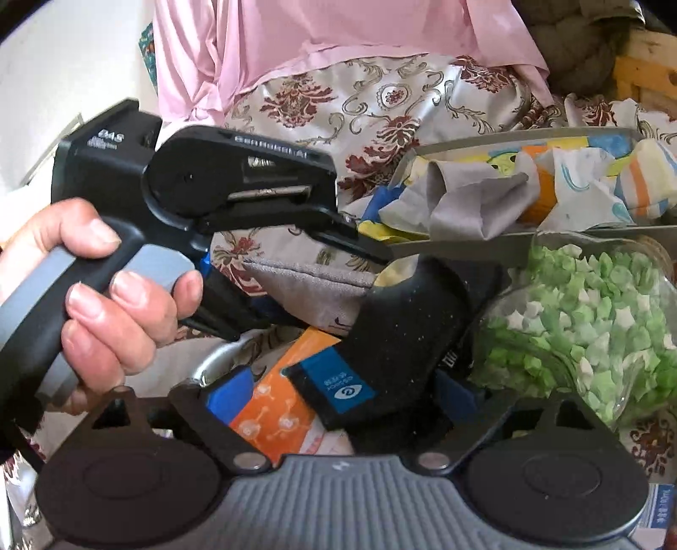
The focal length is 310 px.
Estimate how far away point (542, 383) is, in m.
0.124
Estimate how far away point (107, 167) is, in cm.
10.3
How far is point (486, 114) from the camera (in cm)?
40.7
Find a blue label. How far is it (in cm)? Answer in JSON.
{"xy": [330, 373], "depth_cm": 16.7}
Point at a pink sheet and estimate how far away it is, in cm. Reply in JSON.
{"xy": [215, 48], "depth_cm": 69.9}
